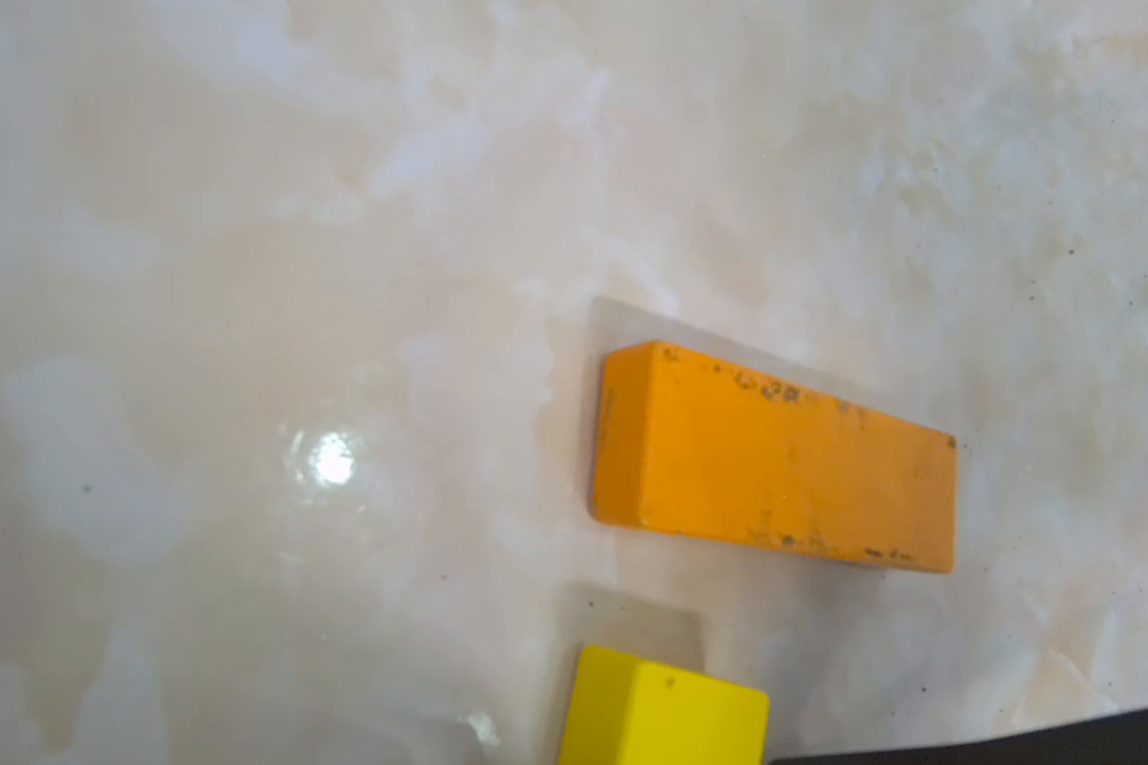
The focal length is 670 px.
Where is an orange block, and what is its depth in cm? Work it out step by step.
Pixel: (776, 459)
Edge pixels: (765, 546), (790, 383)
Span in pixels = sqrt((790 - 765)^2 + (546 - 383)^2) = 165 px
Real span: about 2.8 cm
Depth = focal length * real span / span in pixels = 670 * 2.8 / 165 = 11.4 cm
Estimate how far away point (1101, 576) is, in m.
0.21
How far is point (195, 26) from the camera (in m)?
0.09
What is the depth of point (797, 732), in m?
0.14
